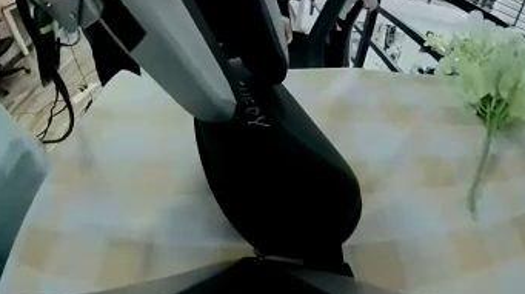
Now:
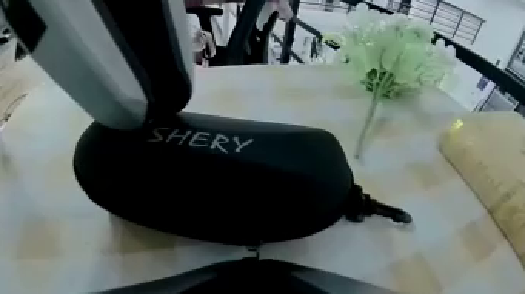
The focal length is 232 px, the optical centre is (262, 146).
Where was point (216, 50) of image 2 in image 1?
[293, 35]
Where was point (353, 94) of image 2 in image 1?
[462, 119]
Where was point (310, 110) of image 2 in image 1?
[419, 137]
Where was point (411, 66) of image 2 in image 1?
out of view
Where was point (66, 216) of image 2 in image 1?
[155, 243]
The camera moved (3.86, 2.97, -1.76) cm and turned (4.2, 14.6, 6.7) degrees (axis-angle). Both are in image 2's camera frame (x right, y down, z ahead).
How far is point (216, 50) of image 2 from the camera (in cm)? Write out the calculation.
In image 1: (293, 35)
Lens distortion: too large to triangulate
Estimated depth ≈ 95.1 cm
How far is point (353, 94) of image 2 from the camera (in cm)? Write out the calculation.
In image 1: (462, 119)
Lens distortion: too large to triangulate
Estimated depth ≈ 26.4 cm
